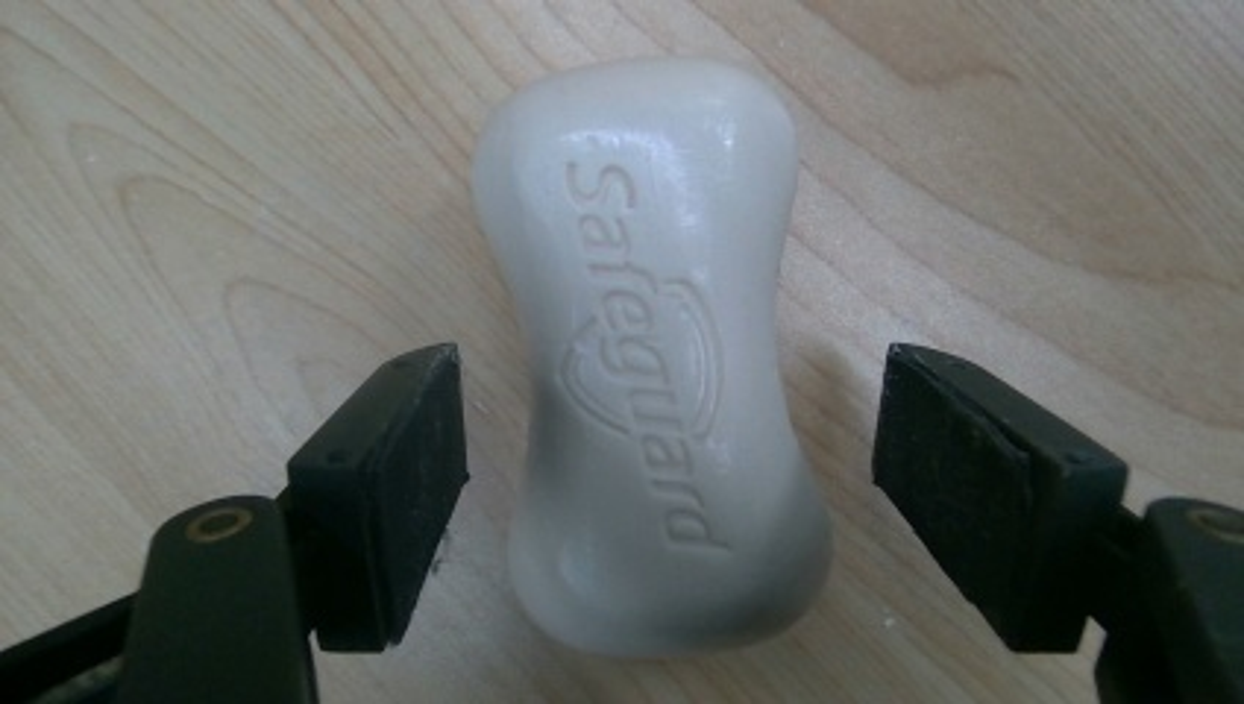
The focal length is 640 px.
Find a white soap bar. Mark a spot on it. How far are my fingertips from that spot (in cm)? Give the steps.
Where the fingertips would meet: at (671, 388), depth ≈ 11.2 cm
White soap bar: at (638, 159), depth ≈ 7.4 cm
Ahead = object depth - fingertip depth = 7.4 - 11.2 = -3.8 cm
Right of the fingertips ≈ -0.7 cm
Down from the fingertips ≈ -2.9 cm
Straight-line distance = sqrt(ahead^2 + right^2 + down^2) = sqrt((-3.8)^2 + (-0.7)^2 + (-2.9)^2) = 4.8 cm
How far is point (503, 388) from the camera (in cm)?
12.1
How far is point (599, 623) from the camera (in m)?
0.094
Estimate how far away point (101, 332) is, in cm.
12.7
